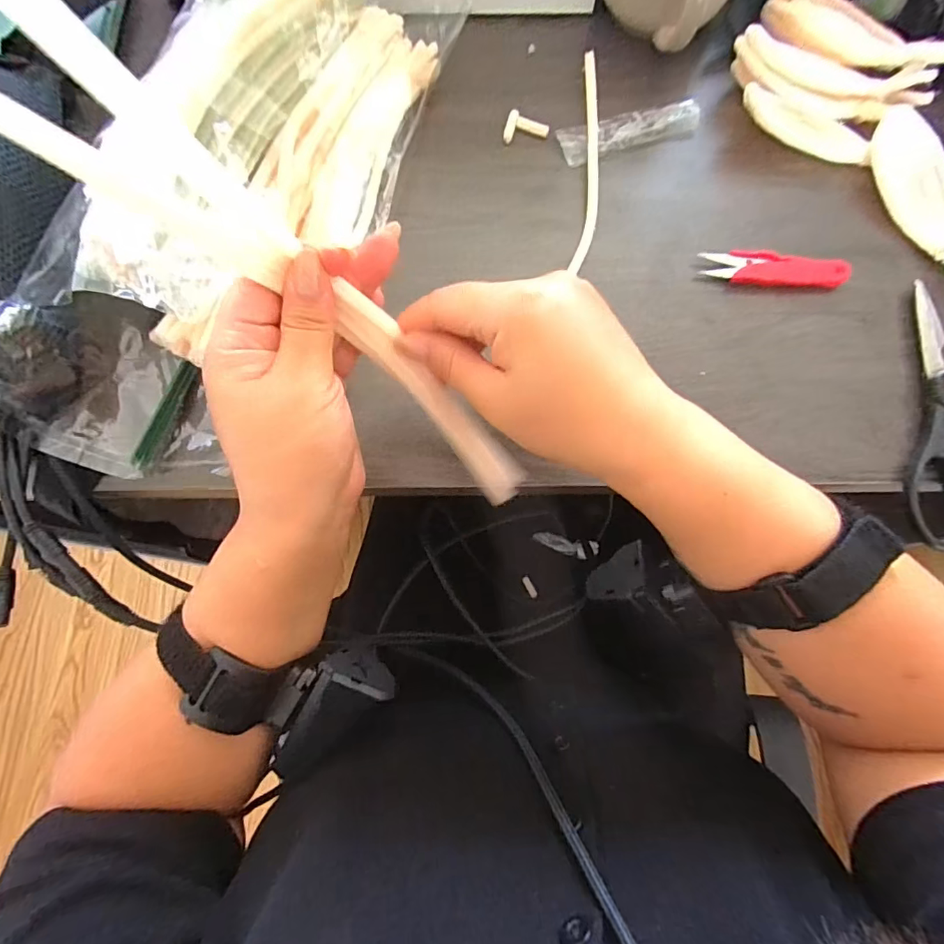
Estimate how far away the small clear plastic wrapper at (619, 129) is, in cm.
38.6
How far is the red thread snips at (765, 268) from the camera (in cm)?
35.7
